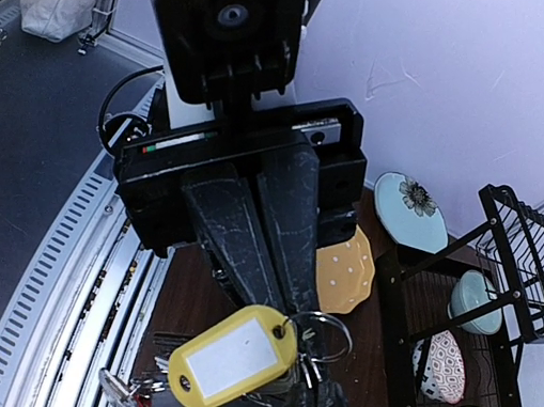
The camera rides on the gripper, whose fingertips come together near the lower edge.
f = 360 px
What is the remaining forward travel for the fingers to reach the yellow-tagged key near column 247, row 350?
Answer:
Close to 7 mm.
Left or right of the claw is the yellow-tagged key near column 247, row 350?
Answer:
Left, judging by the image.
